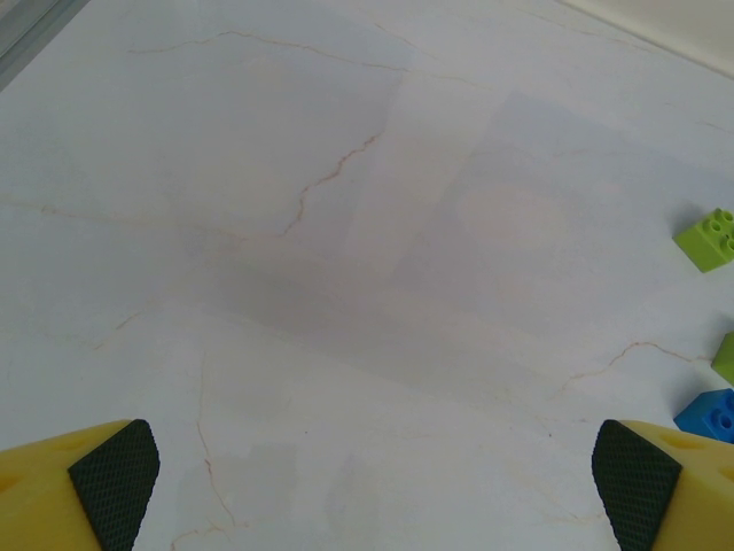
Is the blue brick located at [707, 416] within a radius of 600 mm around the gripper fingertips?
Yes

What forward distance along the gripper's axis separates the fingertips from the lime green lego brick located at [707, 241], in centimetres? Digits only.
20.9

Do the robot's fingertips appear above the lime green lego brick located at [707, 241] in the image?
No

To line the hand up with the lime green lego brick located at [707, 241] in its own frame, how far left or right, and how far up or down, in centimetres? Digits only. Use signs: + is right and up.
[+22.3, -3.7]

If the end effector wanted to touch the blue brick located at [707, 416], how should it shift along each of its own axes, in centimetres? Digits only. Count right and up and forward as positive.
[+18.5, -10.5, +12.1]

